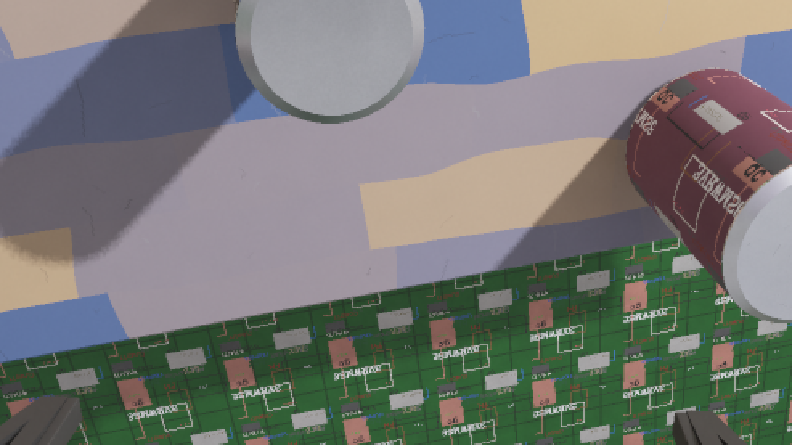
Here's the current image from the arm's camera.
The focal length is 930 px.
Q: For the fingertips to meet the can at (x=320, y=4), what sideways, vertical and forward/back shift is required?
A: left: 0.023 m / up: 0.049 m / forward: 0.123 m
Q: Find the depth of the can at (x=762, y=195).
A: 0.345 m
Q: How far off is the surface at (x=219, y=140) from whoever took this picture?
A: 0.406 m
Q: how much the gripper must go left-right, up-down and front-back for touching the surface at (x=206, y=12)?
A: left: 0.086 m / up: 0.025 m / forward: 0.249 m
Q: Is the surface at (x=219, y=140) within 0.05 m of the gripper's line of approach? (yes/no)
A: no
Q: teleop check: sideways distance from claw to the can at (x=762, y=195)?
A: right: 0.128 m
